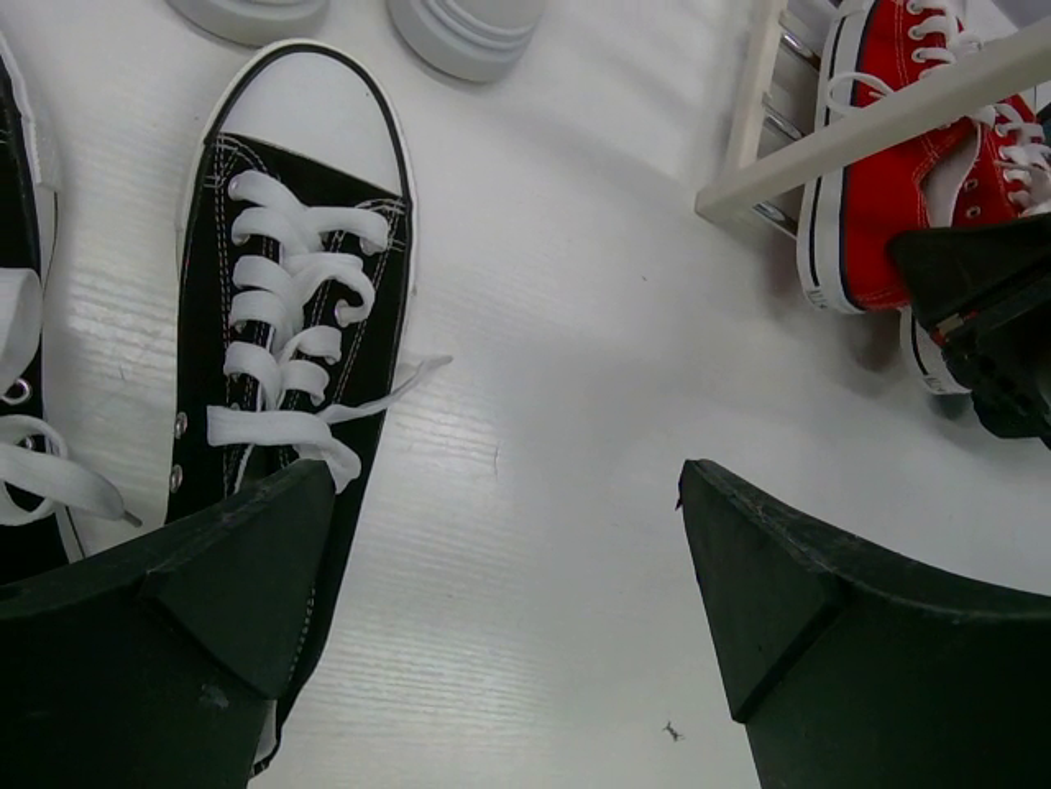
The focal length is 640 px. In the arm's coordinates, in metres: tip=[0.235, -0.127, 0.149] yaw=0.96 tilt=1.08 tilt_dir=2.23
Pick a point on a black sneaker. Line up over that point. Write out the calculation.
Black sneaker: pixel (298, 234)
Spot straight below the gripper: (368, 476)
Gap right in the image ≈ -0.036 m
Gap up in the image ≈ 0.080 m
Image right, in the arm's axes = (cos(yaw), sin(yaw)) = (cos(0.96), sin(0.96)) = (0.574, 0.819)
Image up, in the arm's axes = (-sin(yaw), cos(yaw)) = (-0.819, 0.574)
Move = gap right · image right + gap up · image up = -0.036 · (0.574, 0.819) + 0.080 · (-0.819, 0.574) = (-0.086, 0.016) m
Target = tip + move = (0.235, -0.127) + (-0.086, 0.016) = (0.149, -0.111) m
Distance to move = √((-0.086)² + 0.016²) = 0.087 m
Lined up before moving (within 0.02 m)? 0.087 ≥ 0.02, so no
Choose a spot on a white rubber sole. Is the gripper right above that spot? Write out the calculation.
White rubber sole: pixel (818, 247)
Spot straight below the gripper: (368, 476)
Gap right in the image ≈ 0.233 m
Gap up in the image ≈ 0.123 m
Image right, in the arm's axes = (cos(yaw), sin(yaw)) = (cos(0.96), sin(0.96)) = (0.574, 0.819)
Image up, in the arm's axes = (-sin(yaw), cos(yaw)) = (-0.819, 0.574)
Move = gap right · image right + gap up · image up = 0.233 · (0.574, 0.819) + 0.123 · (-0.819, 0.574) = (0.033, 0.261) m
Target = tip + move = (0.235, -0.127) + (0.033, 0.261) = (0.268, 0.134) m
Distance to move = √(0.033² + 0.261²) = 0.263 m
Lined up (within 0.02 m)? 0.263 ≥ 0.02, so no
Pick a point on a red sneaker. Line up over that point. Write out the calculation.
Red sneaker: pixel (884, 41)
Spot straight below the gripper: (368, 476)
Gap right in the image ≈ 0.274 m
Gap up in the image ≈ 0.245 m
Image right, in the arm's axes = (cos(yaw), sin(yaw)) = (cos(0.96), sin(0.96)) = (0.574, 0.819)
Image up, in the arm's axes = (-sin(yaw), cos(yaw)) = (-0.819, 0.574)
Move = gap right · image right + gap up · image up = 0.274 · (0.574, 0.819) + 0.245 · (-0.819, 0.574) = (-0.043, 0.365) m
Target = tip + move = (0.235, -0.127) + (-0.043, 0.365) = (0.192, 0.238) m
Distance to move = √((-0.043)² + 0.365²) = 0.368 m
Lined up before moving (within 0.02 m)? 0.368 ≥ 0.02, so no
